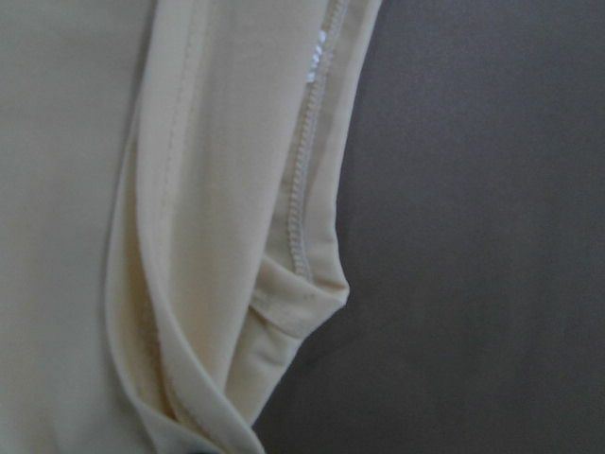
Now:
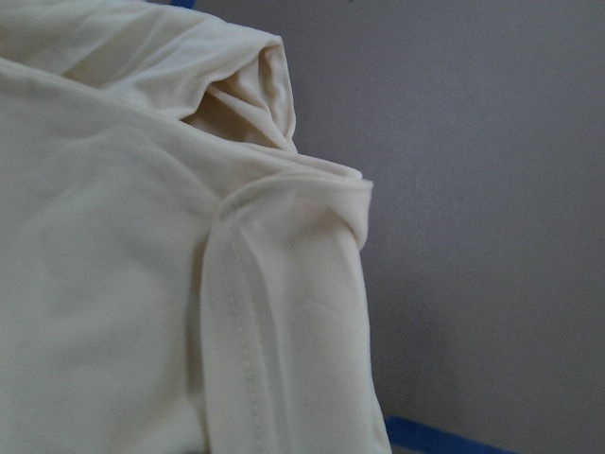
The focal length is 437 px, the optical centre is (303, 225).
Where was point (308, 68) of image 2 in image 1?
out of view
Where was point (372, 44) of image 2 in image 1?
out of view
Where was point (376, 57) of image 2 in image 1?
out of view
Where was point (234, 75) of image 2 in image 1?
out of view
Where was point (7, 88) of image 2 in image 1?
out of view
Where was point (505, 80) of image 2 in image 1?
out of view
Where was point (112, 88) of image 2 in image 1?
out of view
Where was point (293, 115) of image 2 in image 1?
out of view
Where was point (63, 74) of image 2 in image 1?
out of view
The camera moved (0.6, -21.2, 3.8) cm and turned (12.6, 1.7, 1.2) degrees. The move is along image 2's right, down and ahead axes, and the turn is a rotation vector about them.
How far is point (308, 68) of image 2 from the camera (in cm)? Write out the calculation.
In image 1: out of view, so can't triangulate
Depth ≈ 20.7 cm
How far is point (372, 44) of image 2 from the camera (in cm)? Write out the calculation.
In image 1: out of view, so can't triangulate
Depth ≈ 21.6 cm
